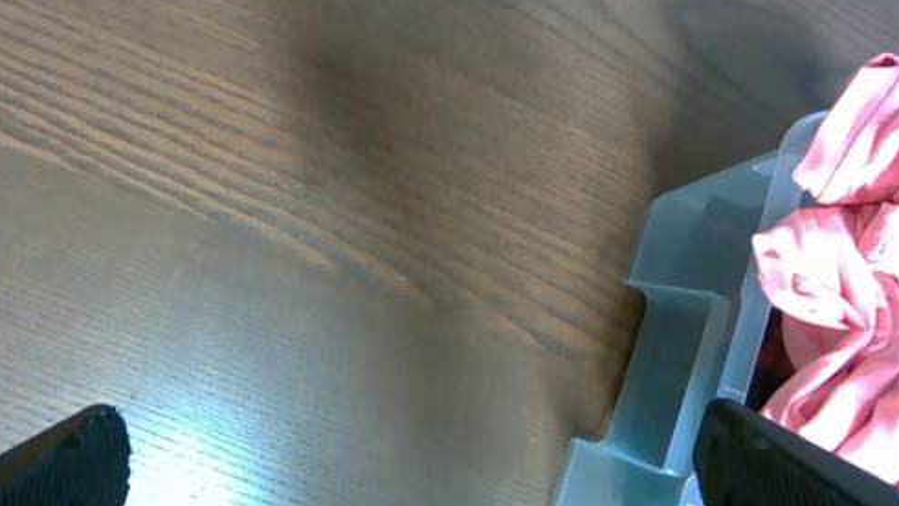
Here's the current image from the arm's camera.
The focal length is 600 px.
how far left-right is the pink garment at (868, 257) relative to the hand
Right 0.203 meters
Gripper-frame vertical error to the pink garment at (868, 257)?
Down 0.052 meters
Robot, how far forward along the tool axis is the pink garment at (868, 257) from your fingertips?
0.151 meters
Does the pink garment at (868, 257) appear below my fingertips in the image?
No
